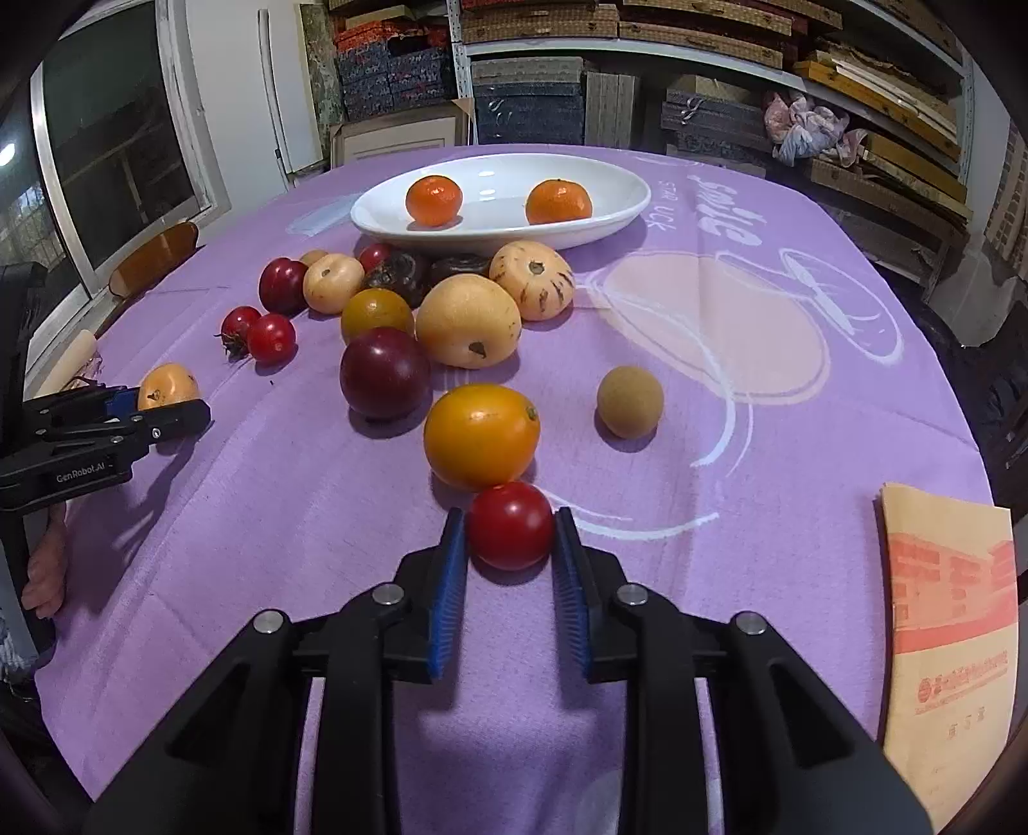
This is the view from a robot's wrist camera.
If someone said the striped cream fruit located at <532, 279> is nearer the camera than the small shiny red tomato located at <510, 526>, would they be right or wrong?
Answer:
wrong
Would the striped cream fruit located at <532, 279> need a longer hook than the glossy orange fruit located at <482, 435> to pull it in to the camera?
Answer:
yes
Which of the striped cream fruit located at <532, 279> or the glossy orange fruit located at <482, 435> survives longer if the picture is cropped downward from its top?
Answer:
the glossy orange fruit
